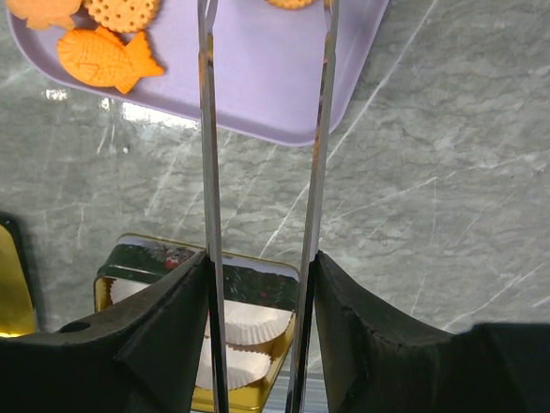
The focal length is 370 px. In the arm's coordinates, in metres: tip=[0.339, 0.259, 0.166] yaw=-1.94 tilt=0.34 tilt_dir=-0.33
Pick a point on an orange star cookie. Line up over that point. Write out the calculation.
Orange star cookie: at (45, 9)
Where the gripper would land: (272, 143)
Error right in the image ≈ -0.130 m
Error up in the image ≈ 0.088 m
Image right, in the arm's axes = (cos(yaw), sin(yaw)) = (cos(-1.94), sin(-1.94)) = (-0.361, -0.933)
Image up, in the arm's axes = (-sin(yaw), cos(yaw)) = (0.933, -0.361)
Move = error right × image right + error up × image up = -0.130 × (-0.361, -0.933) + 0.088 × (0.933, -0.361) = (0.129, 0.090) m
New position = tip + move = (0.339, 0.259) + (0.129, 0.090) = (0.468, 0.349) m
Length of the move = √(0.129² + 0.090²) = 0.157 m
Already lined up (within 0.02 m)? 0.157 ≥ 0.02, so no
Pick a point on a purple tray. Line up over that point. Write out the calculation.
Purple tray: at (268, 48)
Where the gripper would land: (272, 143)
Error right in the image ≈ -0.002 m
Error up in the image ≈ 0.063 m
Image right, in the arm's axes = (cos(yaw), sin(yaw)) = (cos(-1.94), sin(-1.94)) = (-0.361, -0.933)
Image up, in the arm's axes = (-sin(yaw), cos(yaw)) = (0.933, -0.361)
Move = error right × image right + error up × image up = -0.002 × (-0.361, -0.933) + 0.063 × (0.933, -0.361) = (0.060, -0.021) m
New position = tip + move = (0.339, 0.259) + (0.060, -0.021) = (0.399, 0.238) m
Length of the move = √(0.060² + (-0.021)²) = 0.064 m
Already lined up (within 0.02 m)? 0.064 ≥ 0.02, so no
